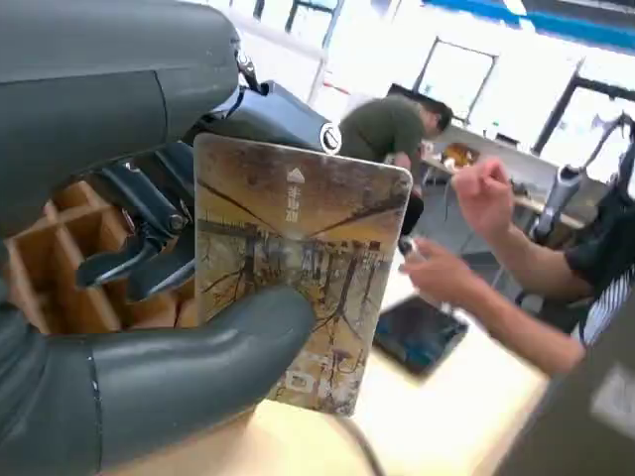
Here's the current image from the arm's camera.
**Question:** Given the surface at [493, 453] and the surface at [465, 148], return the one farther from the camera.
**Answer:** surface at [465, 148]

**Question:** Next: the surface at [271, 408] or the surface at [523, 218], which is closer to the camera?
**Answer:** surface at [271, 408]

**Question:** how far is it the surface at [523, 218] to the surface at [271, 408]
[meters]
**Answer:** 2.05

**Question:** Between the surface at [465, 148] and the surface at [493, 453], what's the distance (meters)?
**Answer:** 2.28

